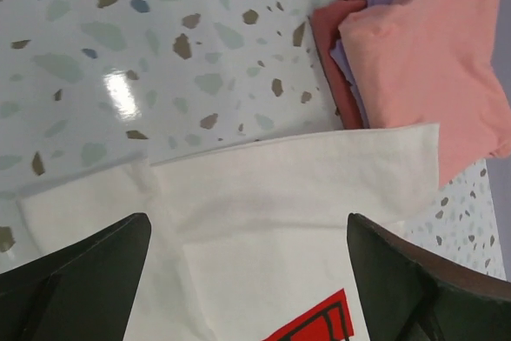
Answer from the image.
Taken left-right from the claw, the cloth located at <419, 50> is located 178 mm to the right.
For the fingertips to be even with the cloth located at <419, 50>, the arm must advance 255 mm.
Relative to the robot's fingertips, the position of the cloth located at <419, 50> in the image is higher.
